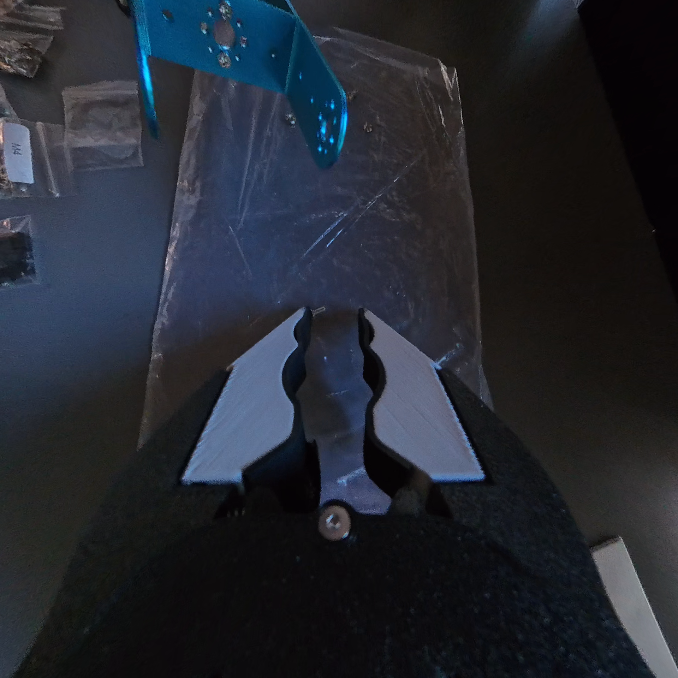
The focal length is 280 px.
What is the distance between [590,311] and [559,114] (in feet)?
0.470

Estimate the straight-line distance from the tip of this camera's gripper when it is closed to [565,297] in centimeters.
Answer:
13.8

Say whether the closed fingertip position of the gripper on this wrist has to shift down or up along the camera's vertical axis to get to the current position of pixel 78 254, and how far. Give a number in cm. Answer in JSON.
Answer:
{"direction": "up", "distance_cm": 3.1}

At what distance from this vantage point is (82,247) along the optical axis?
15.2 centimetres

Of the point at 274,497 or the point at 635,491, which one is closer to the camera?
the point at 274,497

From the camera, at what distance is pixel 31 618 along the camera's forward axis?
0.119 meters

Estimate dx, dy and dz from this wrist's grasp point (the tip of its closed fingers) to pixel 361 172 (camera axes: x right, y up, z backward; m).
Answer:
(0.014, 0.088, -0.023)

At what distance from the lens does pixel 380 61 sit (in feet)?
0.635

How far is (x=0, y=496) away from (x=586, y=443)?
11.32 inches

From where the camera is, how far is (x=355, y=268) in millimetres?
163

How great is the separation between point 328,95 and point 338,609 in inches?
5.35

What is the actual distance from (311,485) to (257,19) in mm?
195

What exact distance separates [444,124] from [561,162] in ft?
0.275

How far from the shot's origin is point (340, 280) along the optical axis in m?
0.161

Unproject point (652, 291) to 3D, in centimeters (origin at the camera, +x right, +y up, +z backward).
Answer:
(19.6, 3.0, -17.8)

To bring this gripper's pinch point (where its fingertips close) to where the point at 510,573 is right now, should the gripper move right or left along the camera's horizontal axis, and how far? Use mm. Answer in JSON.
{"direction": "right", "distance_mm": 27}

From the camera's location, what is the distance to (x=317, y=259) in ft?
0.533

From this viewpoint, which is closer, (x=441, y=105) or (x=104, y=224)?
(x=104, y=224)

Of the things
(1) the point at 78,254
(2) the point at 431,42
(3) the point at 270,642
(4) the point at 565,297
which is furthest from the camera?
(2) the point at 431,42

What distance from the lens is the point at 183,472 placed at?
2.50 inches

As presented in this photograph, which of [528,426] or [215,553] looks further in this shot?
[528,426]

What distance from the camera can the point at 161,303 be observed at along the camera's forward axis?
149 mm

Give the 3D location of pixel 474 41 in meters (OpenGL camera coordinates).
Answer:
(0.098, 0.215, -0.205)

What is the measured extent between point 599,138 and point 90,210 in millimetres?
328

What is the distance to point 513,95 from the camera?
0.199m

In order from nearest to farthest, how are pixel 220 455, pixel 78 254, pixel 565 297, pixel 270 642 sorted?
pixel 270 642
pixel 220 455
pixel 78 254
pixel 565 297

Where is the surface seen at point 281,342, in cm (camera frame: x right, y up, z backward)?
(-2.1, -0.1, -10.6)
